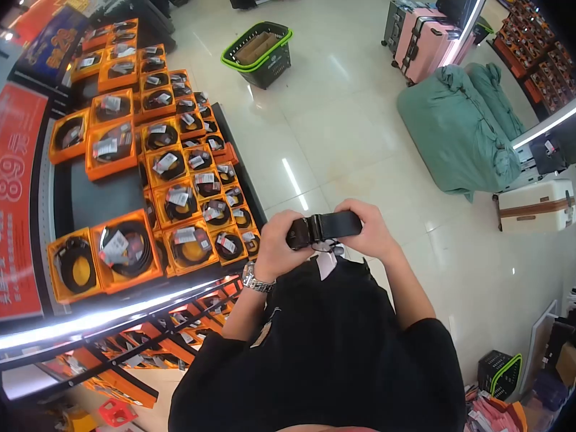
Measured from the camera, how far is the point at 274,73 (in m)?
1.56

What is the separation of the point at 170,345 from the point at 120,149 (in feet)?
2.15

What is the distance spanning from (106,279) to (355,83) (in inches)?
78.22

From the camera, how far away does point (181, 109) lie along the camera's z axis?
107.7cm

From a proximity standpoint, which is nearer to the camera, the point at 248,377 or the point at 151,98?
the point at 248,377

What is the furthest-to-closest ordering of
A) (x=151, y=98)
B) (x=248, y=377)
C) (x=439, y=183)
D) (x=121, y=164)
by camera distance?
(x=439, y=183)
(x=151, y=98)
(x=248, y=377)
(x=121, y=164)

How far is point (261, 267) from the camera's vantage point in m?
0.36

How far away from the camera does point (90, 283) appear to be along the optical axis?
12.71 inches

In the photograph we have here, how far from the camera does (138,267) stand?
0.40 metres

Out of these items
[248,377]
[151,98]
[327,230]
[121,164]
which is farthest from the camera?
[151,98]

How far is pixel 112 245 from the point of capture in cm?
35.6

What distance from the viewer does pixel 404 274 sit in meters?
0.32

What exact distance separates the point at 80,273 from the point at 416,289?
2.297 feet

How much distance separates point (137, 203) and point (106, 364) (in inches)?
17.10

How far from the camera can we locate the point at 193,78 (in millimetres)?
1950

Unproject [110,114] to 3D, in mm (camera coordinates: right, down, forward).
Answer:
(-546, -328, 475)

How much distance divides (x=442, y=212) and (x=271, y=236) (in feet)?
5.09

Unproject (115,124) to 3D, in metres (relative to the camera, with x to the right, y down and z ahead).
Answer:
(-0.490, -0.275, 0.456)

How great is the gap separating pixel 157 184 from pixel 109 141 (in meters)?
0.27

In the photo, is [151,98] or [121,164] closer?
[121,164]

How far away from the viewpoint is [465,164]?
3.444ft

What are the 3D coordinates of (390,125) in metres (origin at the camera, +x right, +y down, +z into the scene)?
(0.794, -0.697, 1.485)
